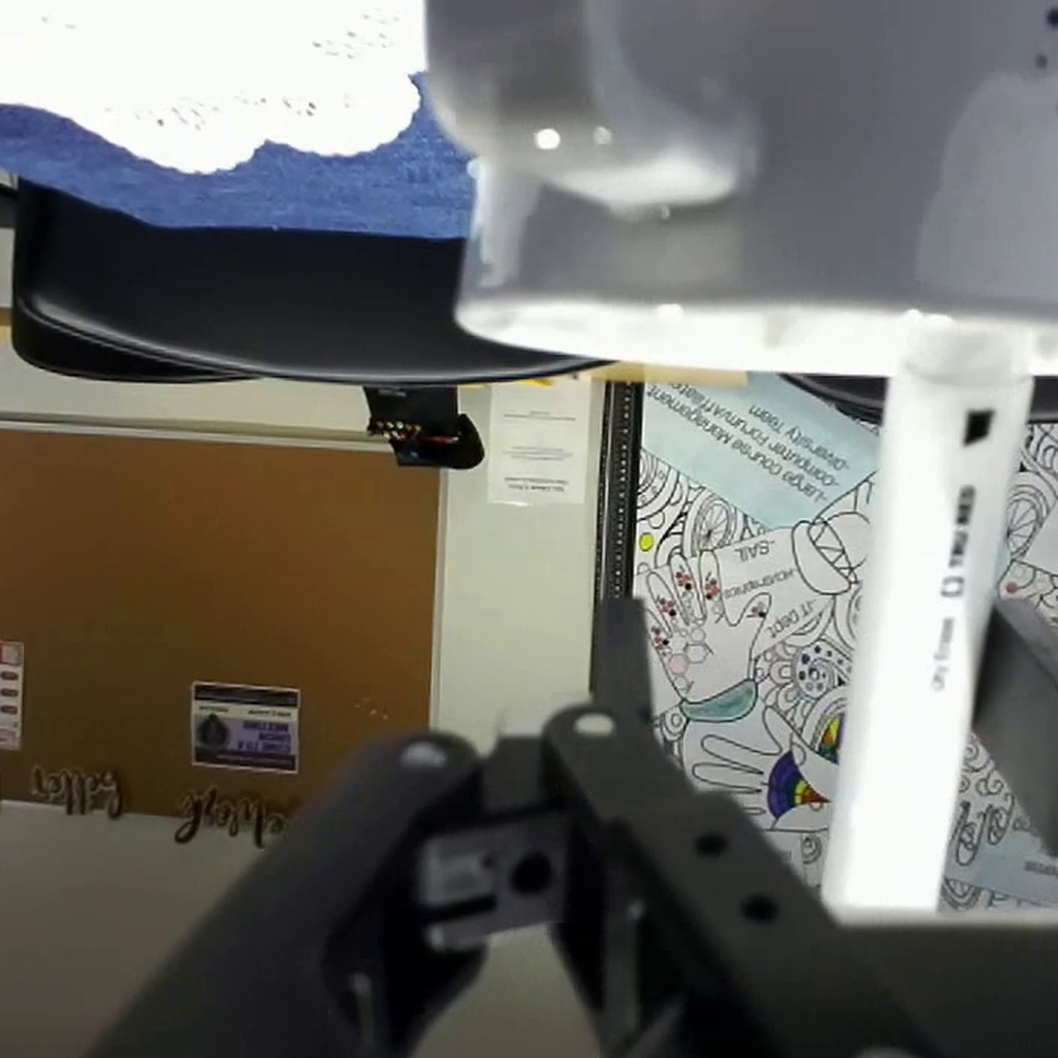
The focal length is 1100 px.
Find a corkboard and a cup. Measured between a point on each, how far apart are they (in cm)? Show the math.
Corkboard: at (183, 559), depth ≈ 292.7 cm
Cup: at (829, 185), depth ≈ 10.5 cm
Gap across the image ≈ 114.9 cm
Depth gap = 292.7 - 10.5 = 282.2 cm
Total distance = √(gap across the image² + depth gap²) = √(114.9² + 282.2²) = 304.7 cm
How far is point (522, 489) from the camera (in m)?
2.687
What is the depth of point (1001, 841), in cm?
268.8
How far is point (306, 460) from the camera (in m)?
2.855
